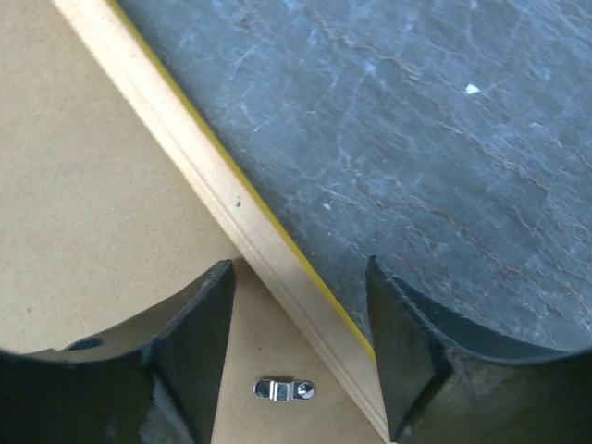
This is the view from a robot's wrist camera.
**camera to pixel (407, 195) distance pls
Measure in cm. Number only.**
16.0

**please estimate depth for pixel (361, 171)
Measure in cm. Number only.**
16.0

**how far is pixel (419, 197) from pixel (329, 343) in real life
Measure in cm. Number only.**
6.8

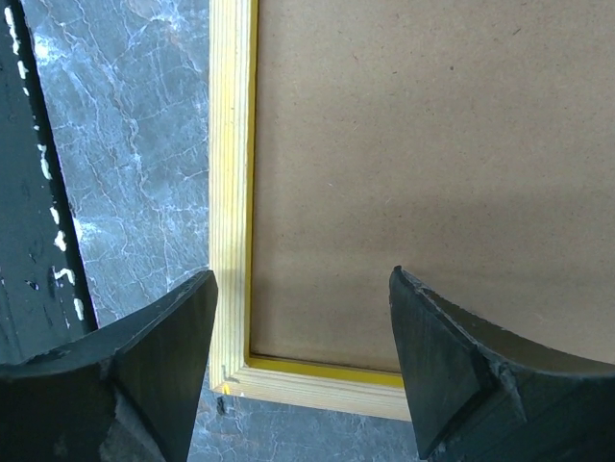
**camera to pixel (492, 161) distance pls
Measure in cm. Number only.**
14.7

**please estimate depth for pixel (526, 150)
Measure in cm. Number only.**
14.4

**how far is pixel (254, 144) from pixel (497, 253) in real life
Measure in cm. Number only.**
9.9

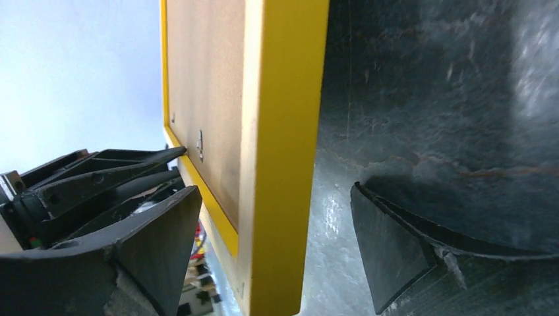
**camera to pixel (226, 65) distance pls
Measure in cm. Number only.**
15.6

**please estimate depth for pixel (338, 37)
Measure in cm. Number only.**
14.1

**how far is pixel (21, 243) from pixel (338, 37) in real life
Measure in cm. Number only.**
23.8

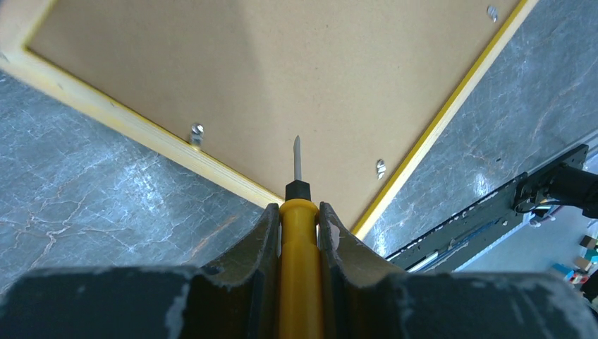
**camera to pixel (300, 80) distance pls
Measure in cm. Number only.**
25.5

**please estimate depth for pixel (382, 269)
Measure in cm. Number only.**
7.2

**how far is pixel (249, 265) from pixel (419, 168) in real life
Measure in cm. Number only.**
34.1

